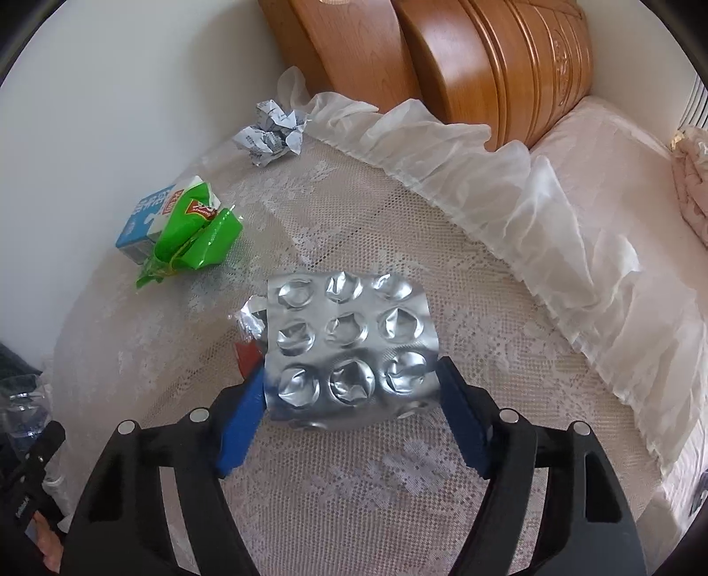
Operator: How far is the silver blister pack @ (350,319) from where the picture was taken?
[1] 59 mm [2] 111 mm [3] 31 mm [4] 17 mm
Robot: [2] 111 mm
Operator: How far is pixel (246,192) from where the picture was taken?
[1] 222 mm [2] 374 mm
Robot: [1] 222 mm
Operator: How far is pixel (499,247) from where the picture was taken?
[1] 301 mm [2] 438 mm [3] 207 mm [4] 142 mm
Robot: [4] 142 mm
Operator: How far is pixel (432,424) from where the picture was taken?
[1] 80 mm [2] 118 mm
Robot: [2] 118 mm
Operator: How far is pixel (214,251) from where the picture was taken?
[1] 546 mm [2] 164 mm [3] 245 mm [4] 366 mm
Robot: [2] 164 mm
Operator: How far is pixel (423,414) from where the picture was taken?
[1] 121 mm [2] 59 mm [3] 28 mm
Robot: [1] 121 mm
